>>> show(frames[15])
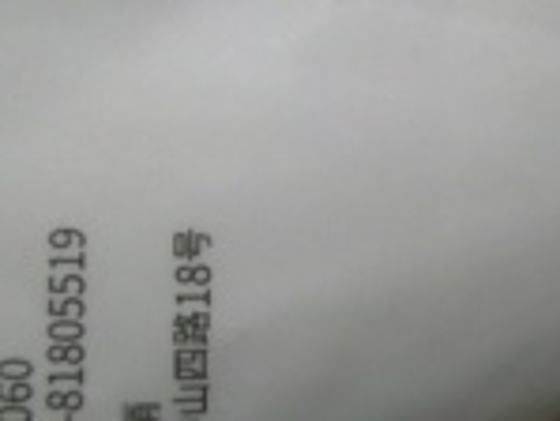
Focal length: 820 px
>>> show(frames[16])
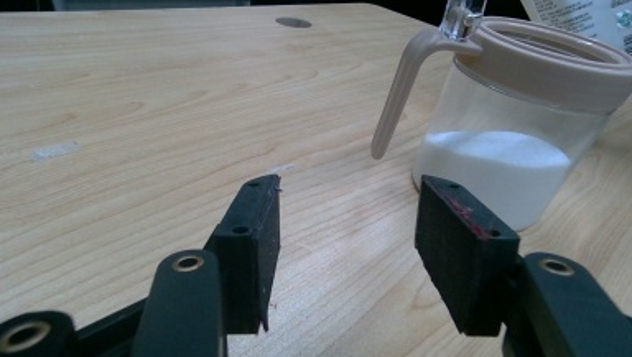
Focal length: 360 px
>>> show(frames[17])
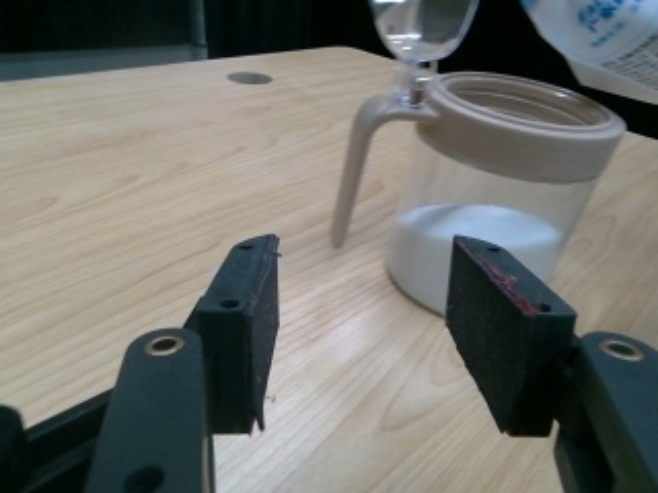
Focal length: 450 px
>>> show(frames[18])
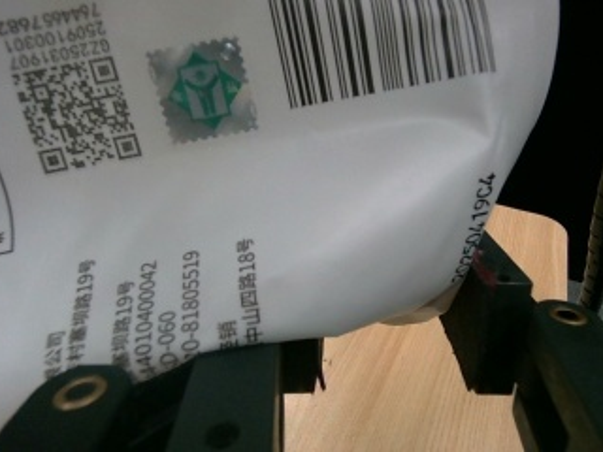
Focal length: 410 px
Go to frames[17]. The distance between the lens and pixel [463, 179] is 0.173 m.
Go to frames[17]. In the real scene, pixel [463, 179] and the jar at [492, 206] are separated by 0.015 m, point to point.
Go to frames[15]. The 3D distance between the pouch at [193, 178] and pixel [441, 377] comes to 0.026 m.
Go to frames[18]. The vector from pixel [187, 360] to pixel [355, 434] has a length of 0.159 m.
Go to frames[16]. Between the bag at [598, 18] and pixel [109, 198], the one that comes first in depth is pixel [109, 198].
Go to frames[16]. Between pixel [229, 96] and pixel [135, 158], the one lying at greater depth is pixel [229, 96].
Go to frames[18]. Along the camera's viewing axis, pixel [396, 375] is 0.222 m out.
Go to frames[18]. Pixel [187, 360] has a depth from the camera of 0.066 m.
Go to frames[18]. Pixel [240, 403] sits 0.055 m from the camera.
